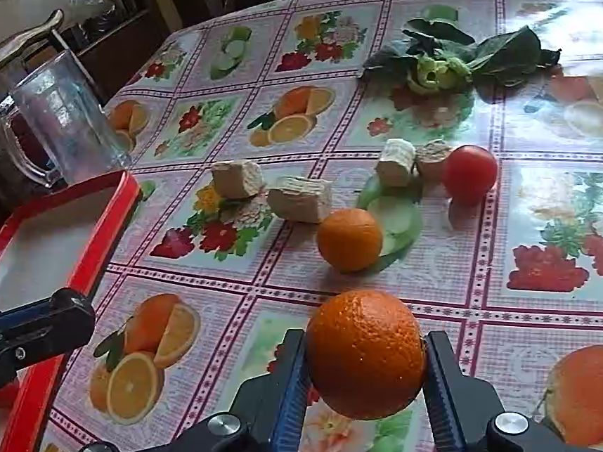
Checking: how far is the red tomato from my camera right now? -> ~23.4 cm
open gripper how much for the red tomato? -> ~3.1 cm
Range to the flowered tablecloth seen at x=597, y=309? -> ~17.7 cm
